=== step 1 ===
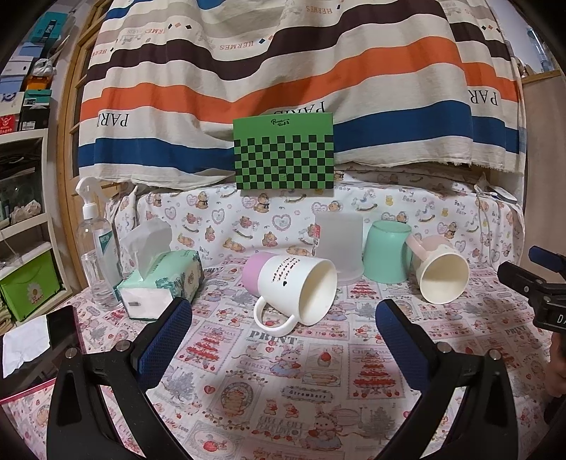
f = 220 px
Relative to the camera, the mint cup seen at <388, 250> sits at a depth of three hundred sixteen millimetres.
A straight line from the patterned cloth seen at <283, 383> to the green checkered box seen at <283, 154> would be three hundred twenty-seven millimetres long.
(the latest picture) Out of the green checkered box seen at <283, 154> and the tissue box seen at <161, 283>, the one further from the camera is the green checkered box.
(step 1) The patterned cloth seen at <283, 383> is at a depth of one hundred sixty-five millimetres.
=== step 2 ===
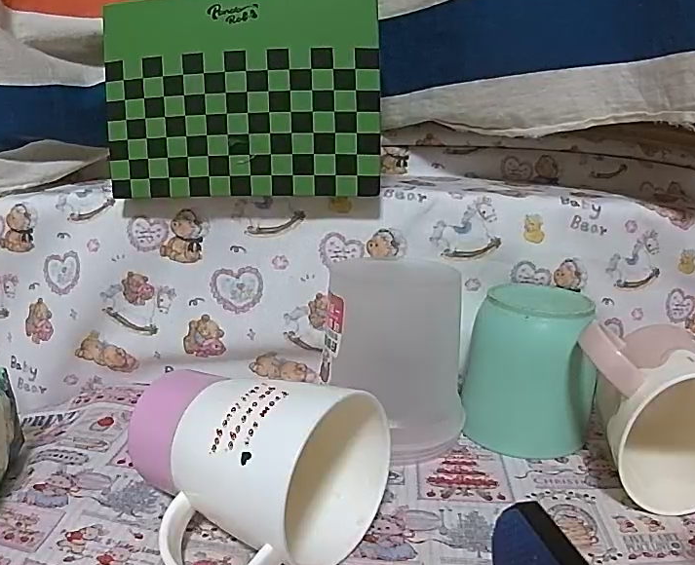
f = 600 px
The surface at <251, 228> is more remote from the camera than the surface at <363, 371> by fifty-four millimetres.
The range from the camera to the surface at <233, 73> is three hundred forty-eight millimetres.
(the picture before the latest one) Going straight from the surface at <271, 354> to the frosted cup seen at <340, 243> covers two hundred five millimetres.
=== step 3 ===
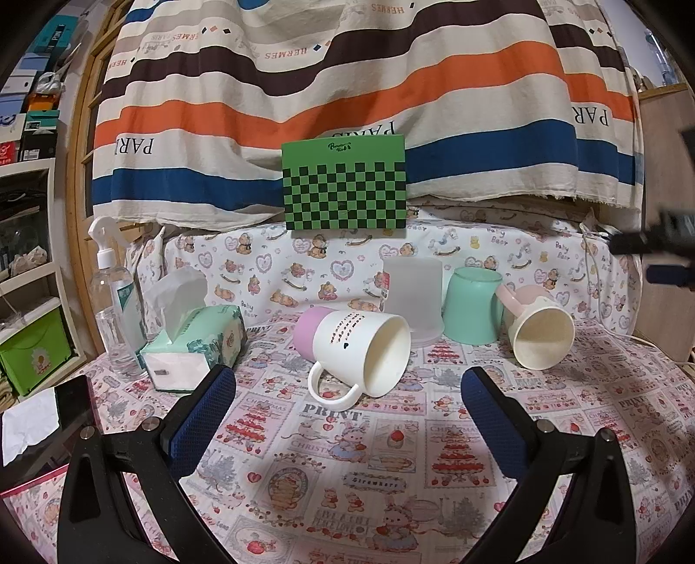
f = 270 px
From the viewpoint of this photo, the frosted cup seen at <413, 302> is three hundred forty millimetres away.
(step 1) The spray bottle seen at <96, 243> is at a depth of two hundred forty-one millimetres.
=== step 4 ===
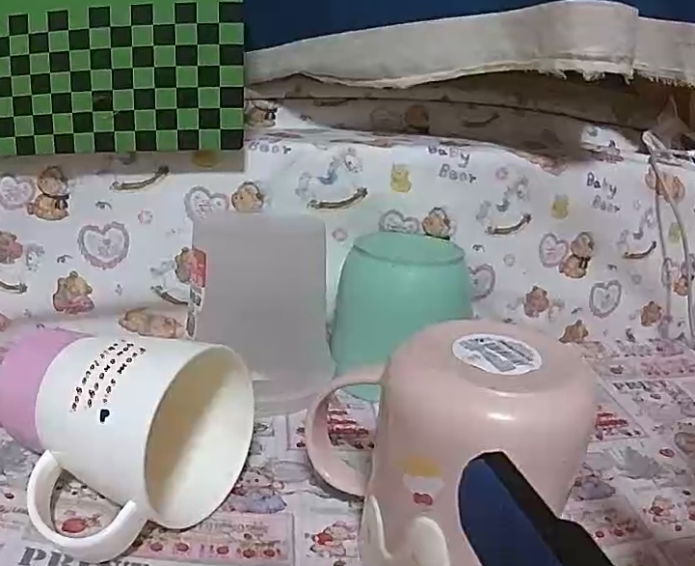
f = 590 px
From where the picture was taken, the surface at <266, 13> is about four hundred thirty-three millimetres away.
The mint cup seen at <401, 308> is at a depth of three hundred forty-eight millimetres.
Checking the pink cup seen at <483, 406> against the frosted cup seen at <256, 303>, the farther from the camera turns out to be the frosted cup.
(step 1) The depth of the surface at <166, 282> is two hundred thirty-eight millimetres.
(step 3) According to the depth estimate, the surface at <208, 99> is three hundred thirty-eight millimetres from the camera.
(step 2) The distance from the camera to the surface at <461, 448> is three hundred fifty-five millimetres.
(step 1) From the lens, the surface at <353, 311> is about two hundred sixty-five millimetres away.
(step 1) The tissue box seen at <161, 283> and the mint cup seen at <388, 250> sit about three hundred thirty millimetres from each other.
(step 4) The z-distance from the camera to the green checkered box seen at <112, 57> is three hundred nineteen millimetres.
